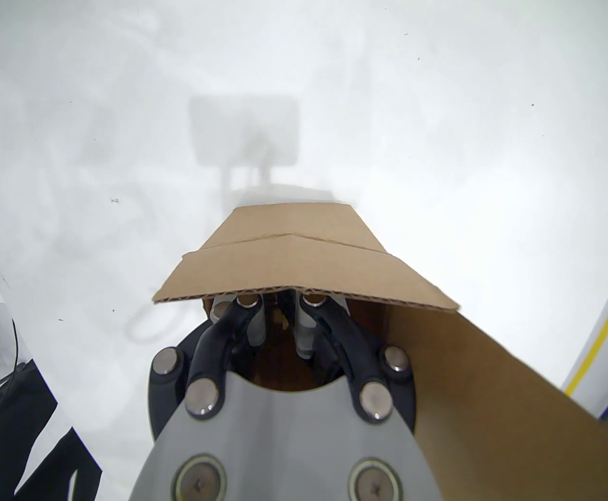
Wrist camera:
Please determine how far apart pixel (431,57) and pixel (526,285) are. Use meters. It's about 0.216 m.
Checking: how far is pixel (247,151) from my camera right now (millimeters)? It's 149 mm away.
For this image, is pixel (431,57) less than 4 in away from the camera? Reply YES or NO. NO
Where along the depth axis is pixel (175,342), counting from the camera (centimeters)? The depth is 20.1 cm.
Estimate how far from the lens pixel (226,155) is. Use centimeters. Its depth is about 14.9 cm.
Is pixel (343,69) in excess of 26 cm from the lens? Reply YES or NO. NO
